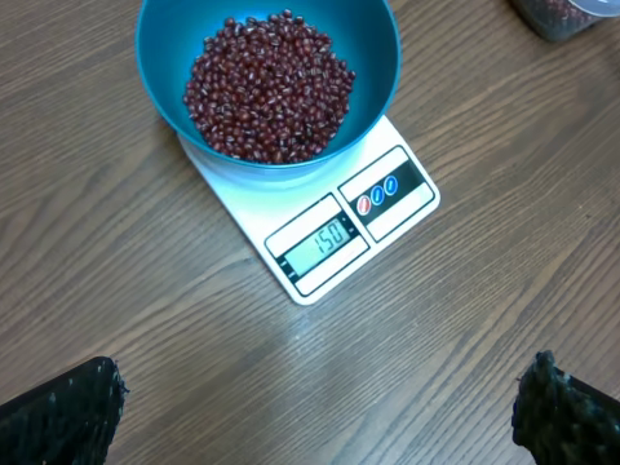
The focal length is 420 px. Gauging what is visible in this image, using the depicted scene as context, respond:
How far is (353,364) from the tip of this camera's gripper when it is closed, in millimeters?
249

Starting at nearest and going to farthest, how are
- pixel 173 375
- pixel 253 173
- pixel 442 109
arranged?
pixel 253 173 < pixel 173 375 < pixel 442 109

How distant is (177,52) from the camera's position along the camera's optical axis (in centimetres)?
30.2

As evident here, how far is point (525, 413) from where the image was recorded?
9.2 centimetres

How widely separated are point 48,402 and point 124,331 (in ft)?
0.883

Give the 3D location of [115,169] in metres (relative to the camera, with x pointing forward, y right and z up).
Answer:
(0.345, -0.157, 0.051)

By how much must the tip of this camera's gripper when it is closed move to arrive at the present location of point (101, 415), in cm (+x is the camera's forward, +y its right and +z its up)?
(-0.6, -4.7, -0.4)

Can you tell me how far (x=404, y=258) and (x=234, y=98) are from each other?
186 millimetres

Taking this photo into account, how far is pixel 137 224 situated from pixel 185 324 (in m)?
0.089

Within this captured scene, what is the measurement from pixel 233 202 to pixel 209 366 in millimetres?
126

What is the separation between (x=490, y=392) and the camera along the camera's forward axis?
1.108 ft

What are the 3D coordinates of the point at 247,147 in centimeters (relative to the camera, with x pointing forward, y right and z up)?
(30.1, -4.4, 6.0)

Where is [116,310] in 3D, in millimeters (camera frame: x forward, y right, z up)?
(324, -146, -59)

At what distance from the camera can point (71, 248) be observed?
1.082 ft

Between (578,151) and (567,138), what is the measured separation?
16 millimetres

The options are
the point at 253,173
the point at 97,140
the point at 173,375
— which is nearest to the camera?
the point at 253,173

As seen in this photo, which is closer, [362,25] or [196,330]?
[362,25]

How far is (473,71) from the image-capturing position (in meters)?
0.393

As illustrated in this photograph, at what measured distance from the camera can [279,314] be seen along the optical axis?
0.334m

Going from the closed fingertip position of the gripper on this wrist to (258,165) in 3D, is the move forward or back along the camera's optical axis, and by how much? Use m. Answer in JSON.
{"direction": "forward", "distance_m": 0.156}

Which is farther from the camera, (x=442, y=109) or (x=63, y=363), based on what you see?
(x=442, y=109)

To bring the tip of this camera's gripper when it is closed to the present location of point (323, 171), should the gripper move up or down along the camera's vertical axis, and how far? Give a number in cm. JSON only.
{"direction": "up", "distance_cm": 8.3}

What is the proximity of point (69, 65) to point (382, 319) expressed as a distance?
0.337 meters

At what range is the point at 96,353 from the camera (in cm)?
31.7

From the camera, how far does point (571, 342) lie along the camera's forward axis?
0.352m

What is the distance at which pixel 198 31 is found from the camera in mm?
313

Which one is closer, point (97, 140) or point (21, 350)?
point (21, 350)
